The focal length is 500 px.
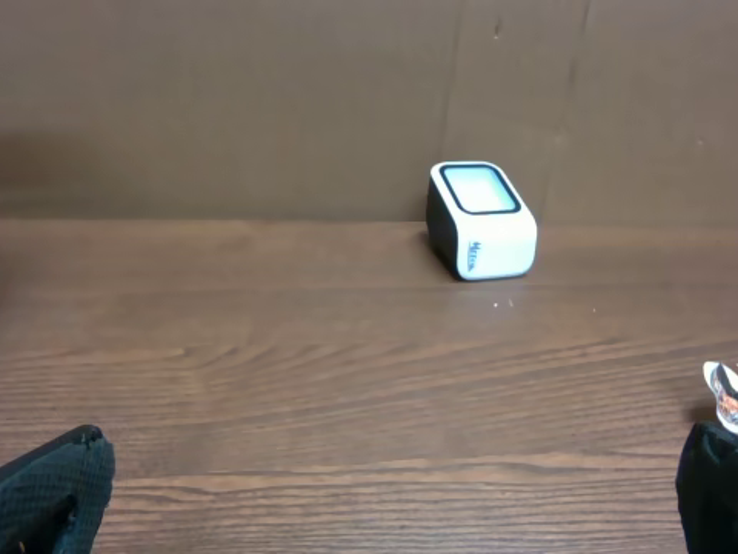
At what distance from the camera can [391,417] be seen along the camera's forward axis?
33.8 cm

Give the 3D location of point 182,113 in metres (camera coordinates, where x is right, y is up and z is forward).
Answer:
(-0.208, 0.183, 0.559)

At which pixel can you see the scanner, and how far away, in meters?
[483,219], 0.491 meters

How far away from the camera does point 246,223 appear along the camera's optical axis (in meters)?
0.600

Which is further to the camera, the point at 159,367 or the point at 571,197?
the point at 571,197

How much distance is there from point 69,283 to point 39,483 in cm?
44.8

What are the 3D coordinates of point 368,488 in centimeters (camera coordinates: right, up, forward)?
(0.0, -12.2, 28.8)

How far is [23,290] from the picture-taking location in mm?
449

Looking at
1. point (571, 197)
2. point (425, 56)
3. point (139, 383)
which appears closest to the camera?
point (139, 383)

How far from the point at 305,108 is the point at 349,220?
14.5 centimetres

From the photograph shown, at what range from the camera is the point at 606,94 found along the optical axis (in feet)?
1.907

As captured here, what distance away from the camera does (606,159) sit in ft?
2.034

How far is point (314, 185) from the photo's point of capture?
0.609 metres

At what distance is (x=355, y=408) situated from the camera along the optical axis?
0.345 metres

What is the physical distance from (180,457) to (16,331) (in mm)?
203

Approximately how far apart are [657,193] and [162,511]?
0.662 metres

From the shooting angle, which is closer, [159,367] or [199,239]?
[159,367]

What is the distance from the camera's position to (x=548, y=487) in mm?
295
